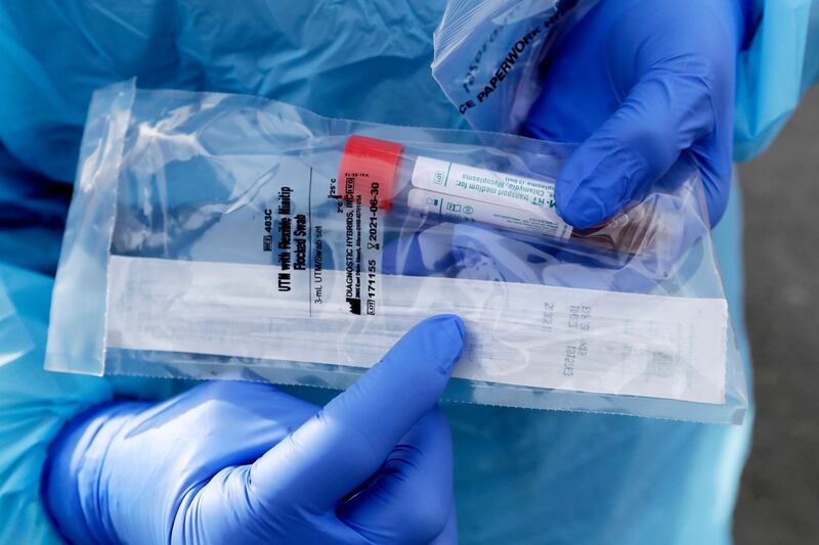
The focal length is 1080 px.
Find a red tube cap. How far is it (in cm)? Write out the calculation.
Pixel: (370, 169)
Opposite edges: (367, 137), (378, 207)
Span in pixels = sqrt((378 - 367)^2 + (207 - 137)^2) = 71 px
True span ≈ 2.0 cm
Depth = focal length * true span / span in pixels = 1080 * 2.0 / 71 = 30.4 cm
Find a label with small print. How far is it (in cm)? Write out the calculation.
Pixel: (493, 193)
Opposite edges: (414, 171), (569, 226)
Span in pixels = sqrt((569 - 414)^2 + (226 - 171)^2) = 164 px
True span ≈ 4.6 cm
Depth = focal length * true span / span in pixels = 1080 * 4.6 / 164 = 30.3 cm
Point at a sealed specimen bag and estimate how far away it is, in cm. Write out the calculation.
Pixel: (379, 261)
Opposite edges: (72, 215), (727, 312)
Span in pixels = sqrt((727 - 72)^2 + (312 - 215)^2) = 662 px
True span ≈ 19.0 cm
Depth = focal length * true span / span in pixels = 1080 * 19.0 / 662 = 31.0 cm
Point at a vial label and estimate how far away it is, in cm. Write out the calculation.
Pixel: (485, 214)
Opposite edges: (407, 197), (569, 230)
Span in pixels = sqrt((569 - 407)^2 + (230 - 197)^2) = 165 px
True span ≈ 4.7 cm
Depth = focal length * true span / span in pixels = 1080 * 4.7 / 165 = 30.8 cm
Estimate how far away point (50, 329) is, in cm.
31.6
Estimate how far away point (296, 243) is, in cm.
31.3
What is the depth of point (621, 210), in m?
0.309
